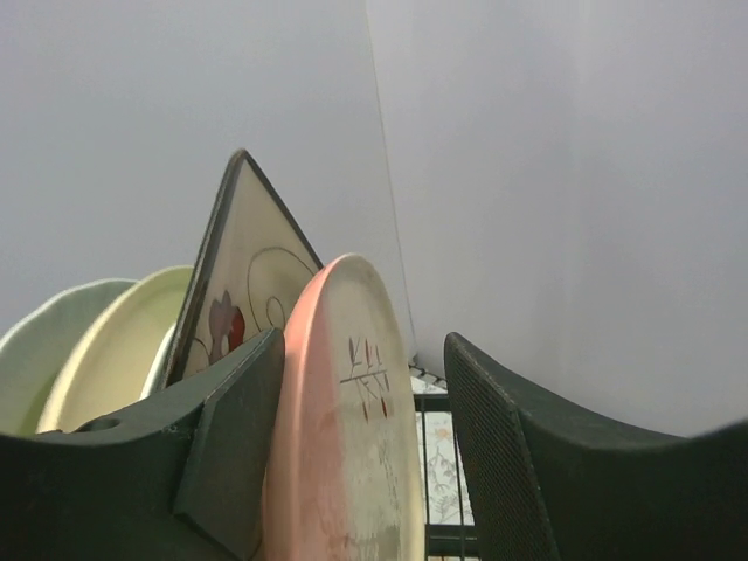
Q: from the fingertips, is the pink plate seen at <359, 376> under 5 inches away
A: Yes
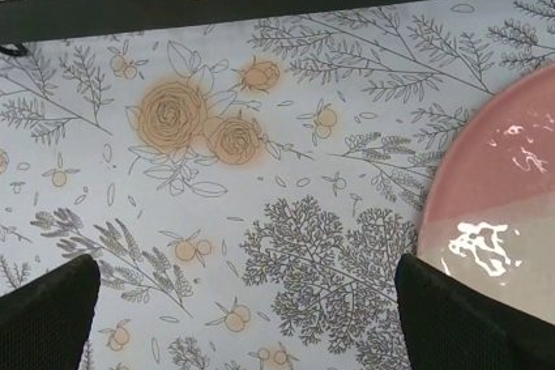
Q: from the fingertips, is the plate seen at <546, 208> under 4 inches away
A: No
